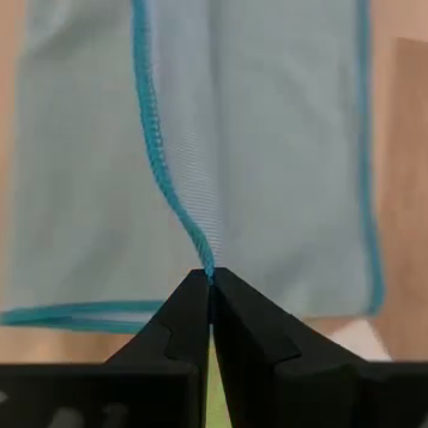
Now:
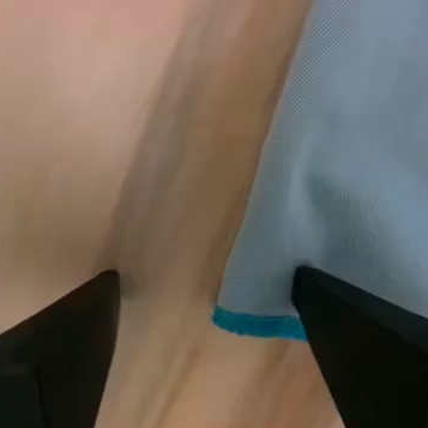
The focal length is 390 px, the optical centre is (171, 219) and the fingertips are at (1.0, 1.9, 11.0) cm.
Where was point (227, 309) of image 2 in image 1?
[16, 309]
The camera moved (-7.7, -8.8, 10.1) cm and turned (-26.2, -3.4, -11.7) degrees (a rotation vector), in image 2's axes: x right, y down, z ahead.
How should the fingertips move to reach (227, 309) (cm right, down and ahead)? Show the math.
In image 1: (16, 309)
Lens distortion: small
Corrected for the turn = (16, 309) rotated by (26.2, 3.4, 11.7) degrees = (43, 97)
Disparity in y = 97 - 309 = -212 px
Pixels from centre = 97 - 219 = -122 px
Depth = (focal length * move down - pixels from centre * move ahead) / disparity = (390 * (-8.8) - (-122) * 10.1) / (-212) = (-3432 - (-1232.2)) / (-212) = -2199.8 / (-212) = 10.4 cm
Right of the camera = (x - centre x) * depth / focal length = (227 - 171) * 10.4 / 390 = 1.5 cm
Down from the camera = (y - centre y) * depth / focal length = (309 - 219) * 10.4 / 390 = 2.4 cm
From the fingertips = (right, down, depth) - fingertips = (1.5, 2.4, 10.4) - (1.0, 1.9, 11.0) = (0.5, 0.5, -0.6) cm
Between the fingers? yes
